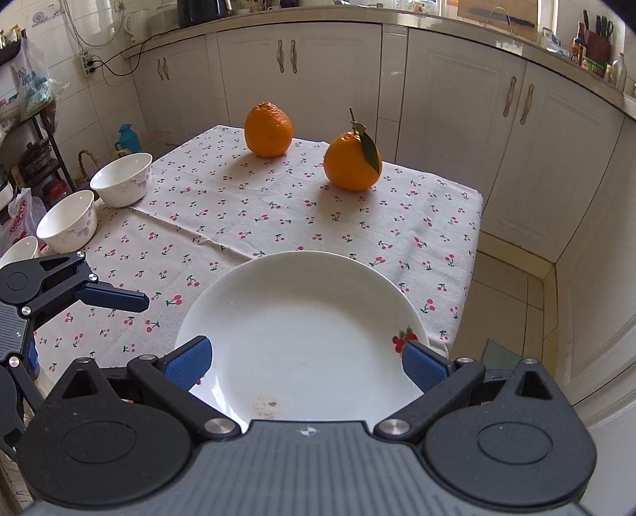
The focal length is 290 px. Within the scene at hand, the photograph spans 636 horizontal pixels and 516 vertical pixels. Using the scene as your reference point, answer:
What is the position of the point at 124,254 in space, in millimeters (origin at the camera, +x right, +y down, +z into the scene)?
(-240, -23, 336)

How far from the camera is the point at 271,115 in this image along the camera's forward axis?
16.62 inches

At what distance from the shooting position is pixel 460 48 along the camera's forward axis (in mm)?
616

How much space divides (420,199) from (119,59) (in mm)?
2000

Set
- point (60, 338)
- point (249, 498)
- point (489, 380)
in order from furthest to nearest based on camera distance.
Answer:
point (60, 338), point (489, 380), point (249, 498)

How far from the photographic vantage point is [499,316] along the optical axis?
0.875m

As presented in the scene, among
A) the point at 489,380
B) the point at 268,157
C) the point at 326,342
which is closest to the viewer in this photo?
the point at 489,380

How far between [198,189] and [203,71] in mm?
1183

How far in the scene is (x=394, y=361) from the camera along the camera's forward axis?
0.198 m

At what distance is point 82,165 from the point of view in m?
1.343

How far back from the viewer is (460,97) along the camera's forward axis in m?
0.737

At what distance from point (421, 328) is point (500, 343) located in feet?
2.793

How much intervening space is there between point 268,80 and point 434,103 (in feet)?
2.235

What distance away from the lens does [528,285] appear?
3.098ft

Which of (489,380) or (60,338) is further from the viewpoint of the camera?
(60,338)

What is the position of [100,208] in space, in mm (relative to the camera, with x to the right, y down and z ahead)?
(-349, -107, 404)

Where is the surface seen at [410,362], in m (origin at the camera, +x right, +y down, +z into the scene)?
(0.044, 0.039, 0.119)

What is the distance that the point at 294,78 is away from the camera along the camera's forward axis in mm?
994

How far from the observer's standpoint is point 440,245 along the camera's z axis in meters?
0.333

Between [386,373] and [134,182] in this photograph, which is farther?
[134,182]

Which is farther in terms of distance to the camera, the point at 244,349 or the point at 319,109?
the point at 319,109

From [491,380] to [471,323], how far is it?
0.946 m

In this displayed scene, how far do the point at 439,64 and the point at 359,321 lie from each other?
0.916 metres
